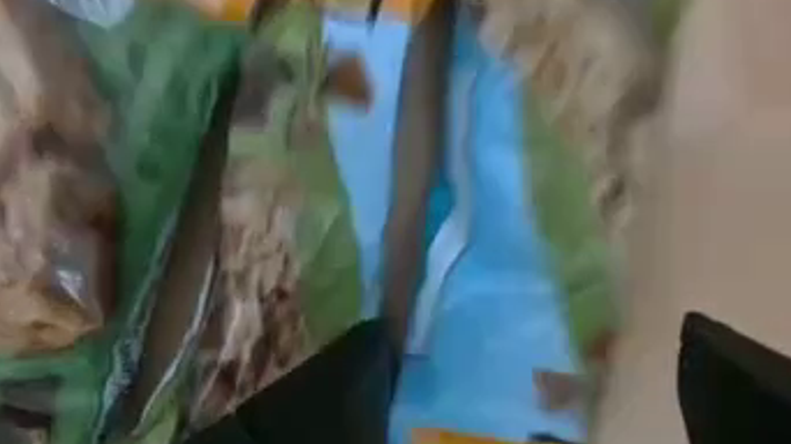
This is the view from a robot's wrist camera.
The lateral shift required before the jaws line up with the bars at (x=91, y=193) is 6.1 cm left.
